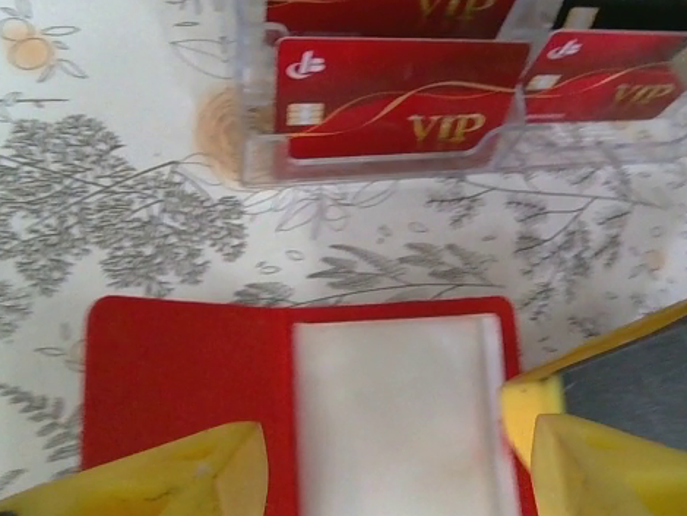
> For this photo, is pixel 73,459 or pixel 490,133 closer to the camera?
Pixel 73,459
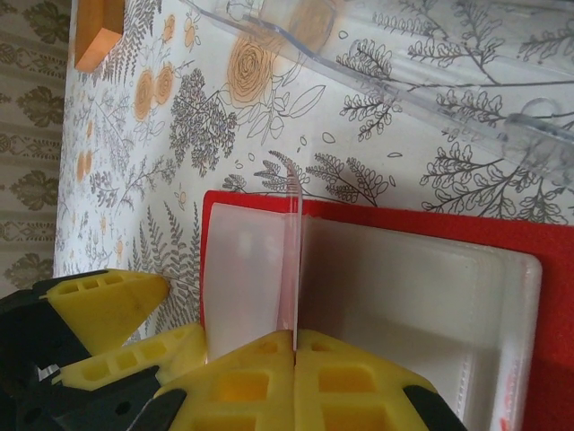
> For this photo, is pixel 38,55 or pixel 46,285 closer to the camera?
Pixel 46,285
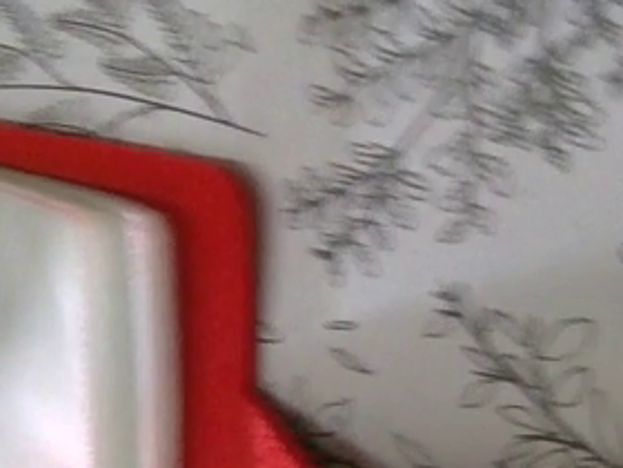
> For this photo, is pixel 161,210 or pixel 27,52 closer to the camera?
Pixel 161,210
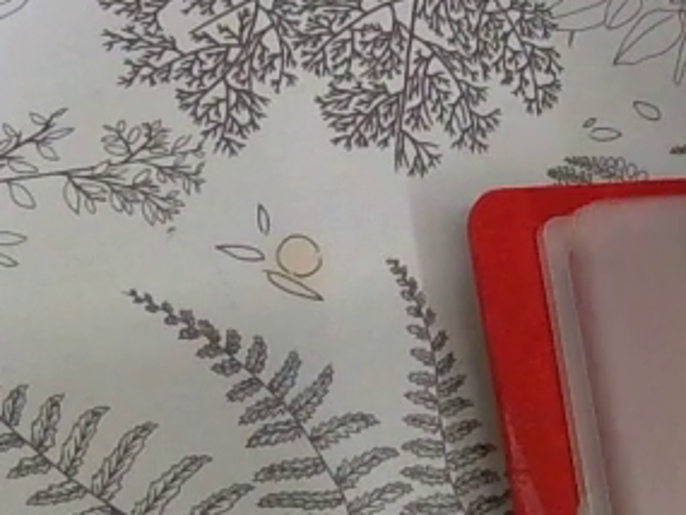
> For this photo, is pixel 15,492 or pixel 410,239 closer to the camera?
Pixel 15,492
